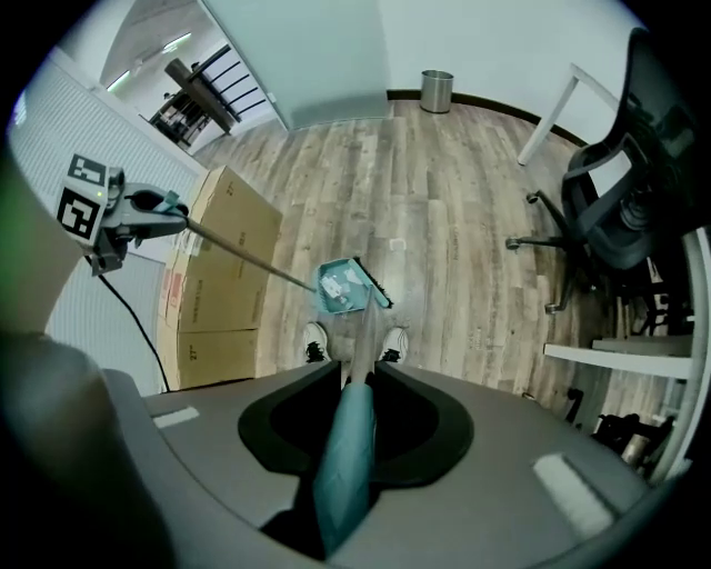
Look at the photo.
Operator: What's the camera's distance to the dark brush located at (376, 283)?
A: 19.2 cm B: 37.7 cm C: 74.0 cm D: 145.6 cm
Robot: C: 74.0 cm
Operator: The spot at pixel (272, 361) — depth?
A: 165.4 cm B: 78.0 cm C: 350.6 cm
Robot: B: 78.0 cm
Operator: Now find how far the dark brush located at (376, 283) is from the spot at pixel (381, 292).
A: 2.9 cm B: 5.8 cm
Robot: B: 5.8 cm
